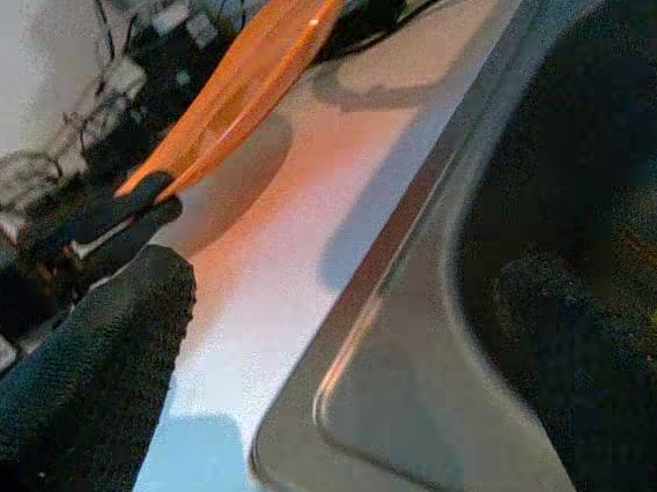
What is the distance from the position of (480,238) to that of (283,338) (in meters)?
0.107

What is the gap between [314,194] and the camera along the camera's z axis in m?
0.310

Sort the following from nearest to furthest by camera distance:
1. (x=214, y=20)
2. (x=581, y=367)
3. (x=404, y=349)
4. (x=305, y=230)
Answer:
1. (x=581, y=367)
2. (x=404, y=349)
3. (x=305, y=230)
4. (x=214, y=20)

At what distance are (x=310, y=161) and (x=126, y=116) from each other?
297 mm

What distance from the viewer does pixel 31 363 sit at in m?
0.061

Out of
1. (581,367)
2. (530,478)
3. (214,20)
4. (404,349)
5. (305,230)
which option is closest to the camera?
(581,367)

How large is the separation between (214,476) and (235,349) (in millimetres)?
64

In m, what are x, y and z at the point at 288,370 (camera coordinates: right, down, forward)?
(-0.018, 0.054, 0.203)

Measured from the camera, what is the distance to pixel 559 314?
0.081 meters

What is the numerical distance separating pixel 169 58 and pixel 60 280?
48.9 cm

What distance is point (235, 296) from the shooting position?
10.53 inches

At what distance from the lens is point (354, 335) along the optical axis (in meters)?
0.193

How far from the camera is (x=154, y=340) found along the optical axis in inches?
3.07

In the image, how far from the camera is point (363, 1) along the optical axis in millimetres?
494

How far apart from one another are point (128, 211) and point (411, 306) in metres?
0.155

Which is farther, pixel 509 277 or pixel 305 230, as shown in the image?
pixel 305 230

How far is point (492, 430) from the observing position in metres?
0.139

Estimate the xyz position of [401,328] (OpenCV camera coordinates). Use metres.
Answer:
(0.029, 0.033, 0.185)

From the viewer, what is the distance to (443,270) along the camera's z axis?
201mm

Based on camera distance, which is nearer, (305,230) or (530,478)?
(530,478)

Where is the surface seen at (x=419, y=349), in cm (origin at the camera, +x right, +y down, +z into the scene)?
(3.4, 3.8, 17.4)

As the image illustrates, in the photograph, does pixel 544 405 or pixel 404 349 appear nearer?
pixel 544 405

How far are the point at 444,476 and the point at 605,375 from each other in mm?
81
